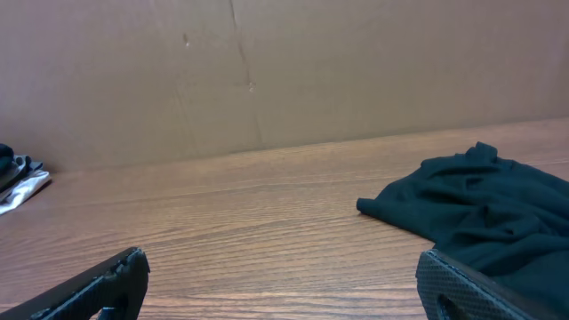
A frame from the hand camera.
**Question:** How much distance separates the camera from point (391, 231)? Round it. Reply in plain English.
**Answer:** Looks like 0.36 meters.

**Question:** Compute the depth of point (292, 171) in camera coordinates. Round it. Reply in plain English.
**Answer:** 0.54 meters, roughly.

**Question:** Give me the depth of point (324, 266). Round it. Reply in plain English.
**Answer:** Estimated at 0.33 meters.

